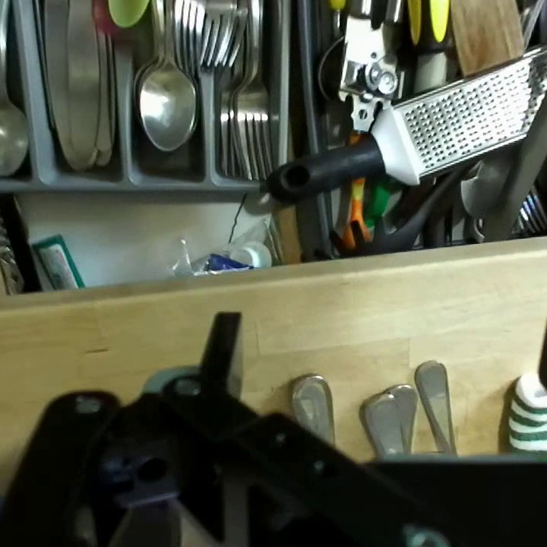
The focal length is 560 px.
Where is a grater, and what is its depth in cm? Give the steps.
Location: (464, 120)
Edge pixels: (461, 79), (490, 151)
Apparent size = sqrt((490 - 461)**2 + (151 - 79)**2) = 78 px
Physical size ~ 6.0 cm
Depth = focal length * physical size / apparent size = 560 * 6.0 / 78 = 43.1 cm
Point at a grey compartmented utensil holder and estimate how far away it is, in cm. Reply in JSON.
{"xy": [143, 169], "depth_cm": 43.5}
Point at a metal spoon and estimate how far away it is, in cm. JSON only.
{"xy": [167, 92], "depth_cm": 41.3}
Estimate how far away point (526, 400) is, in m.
0.344
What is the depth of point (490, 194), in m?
0.463
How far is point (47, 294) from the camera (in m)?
0.307
